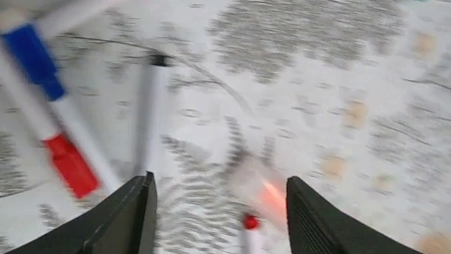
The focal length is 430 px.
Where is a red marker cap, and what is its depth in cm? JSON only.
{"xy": [70, 164], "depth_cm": 19.4}
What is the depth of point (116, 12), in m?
0.198
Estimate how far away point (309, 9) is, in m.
0.233
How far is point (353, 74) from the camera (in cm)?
25.4
